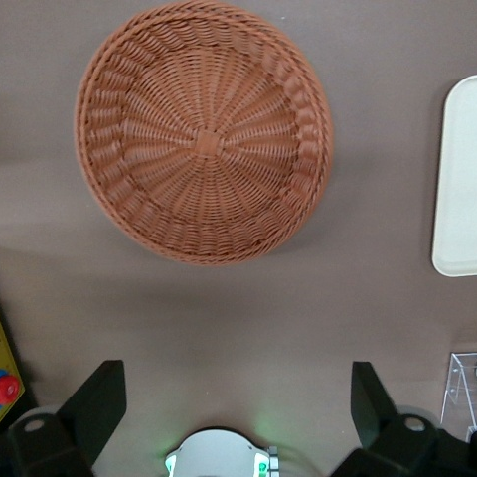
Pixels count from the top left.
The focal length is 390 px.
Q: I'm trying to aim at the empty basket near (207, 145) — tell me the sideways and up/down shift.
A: Left 63 millimeters; up 120 millimeters.
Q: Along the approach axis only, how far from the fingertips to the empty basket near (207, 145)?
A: 337 millimeters.
